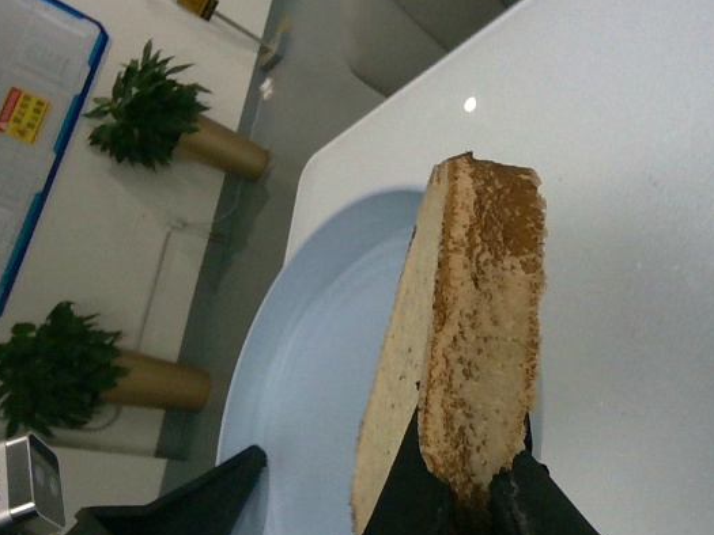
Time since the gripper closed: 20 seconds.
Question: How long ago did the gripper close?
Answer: The gripper closed 20 seconds ago.

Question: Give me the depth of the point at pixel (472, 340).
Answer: Close to 77 mm.

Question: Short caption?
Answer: Gripper holding bread over a plate

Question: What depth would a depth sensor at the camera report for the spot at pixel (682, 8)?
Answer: 441 mm.

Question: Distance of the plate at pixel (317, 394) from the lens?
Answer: The camera is 270 mm from the plate at pixel (317, 394).

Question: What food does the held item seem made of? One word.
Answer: Bread

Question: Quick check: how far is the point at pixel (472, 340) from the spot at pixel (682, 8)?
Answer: I'd say 501 mm.

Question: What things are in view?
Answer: Bread, plate, white table, potted plants, black gripper

